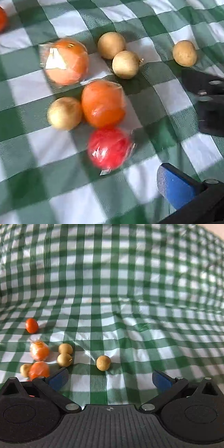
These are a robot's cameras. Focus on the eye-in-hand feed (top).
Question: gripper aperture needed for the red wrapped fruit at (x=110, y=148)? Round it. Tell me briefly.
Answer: Around 3 cm across.

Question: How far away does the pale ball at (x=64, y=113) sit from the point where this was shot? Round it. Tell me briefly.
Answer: I'd estimate 19 cm.

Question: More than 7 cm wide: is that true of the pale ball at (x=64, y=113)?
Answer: No.

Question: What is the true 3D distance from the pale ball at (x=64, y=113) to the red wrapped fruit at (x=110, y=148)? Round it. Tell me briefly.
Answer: I'd say 4 cm.

